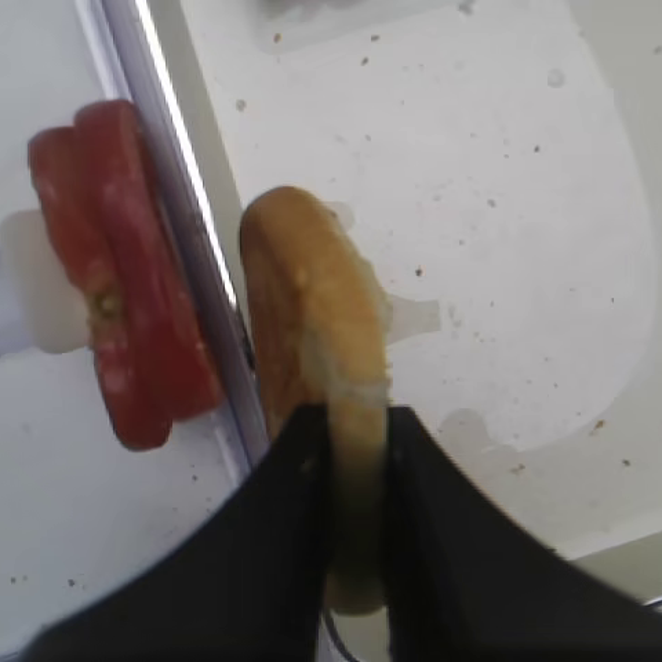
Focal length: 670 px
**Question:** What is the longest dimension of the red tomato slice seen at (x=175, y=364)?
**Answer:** 86 millimetres

